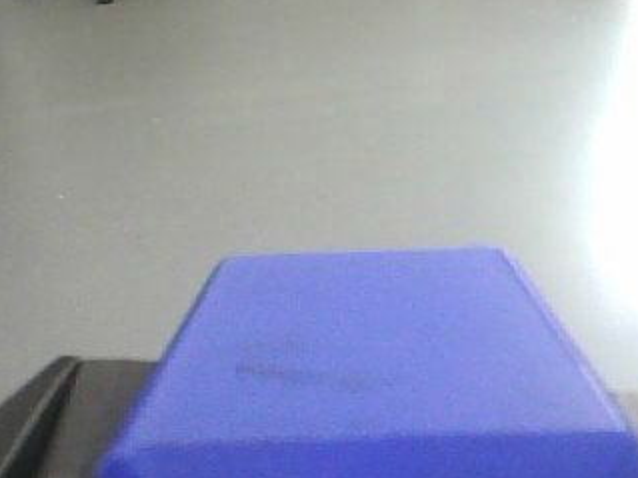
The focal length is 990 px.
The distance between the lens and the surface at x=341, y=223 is 2.059 m.
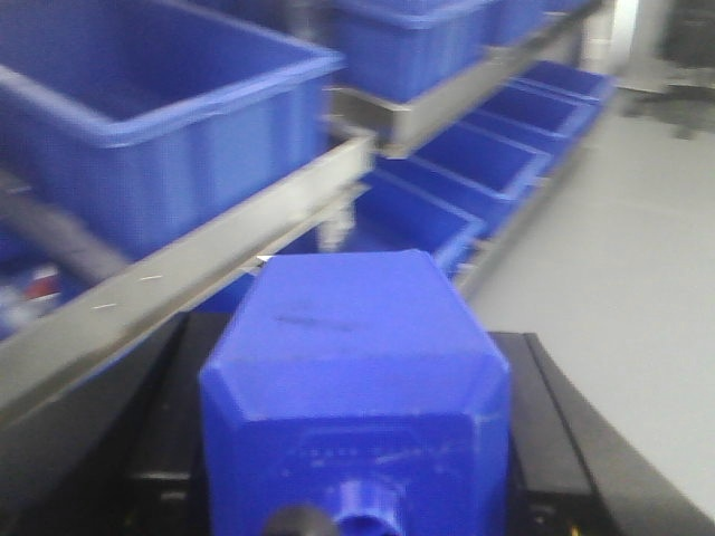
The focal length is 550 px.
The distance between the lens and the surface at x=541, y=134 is 1.922 m.
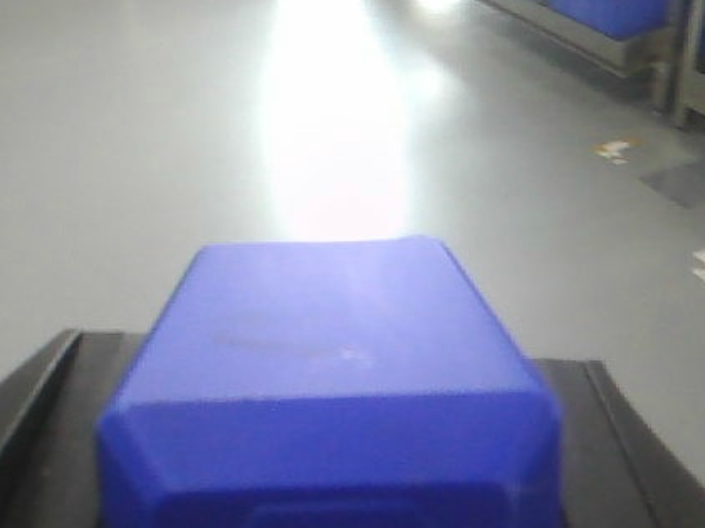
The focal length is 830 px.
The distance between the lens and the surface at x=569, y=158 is 2.228 m.
